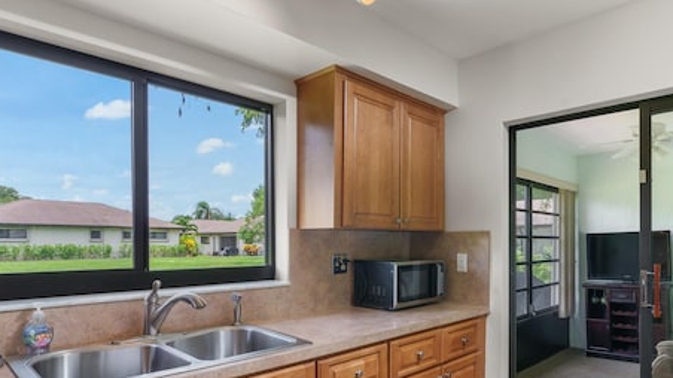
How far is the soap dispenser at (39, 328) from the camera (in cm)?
155.8
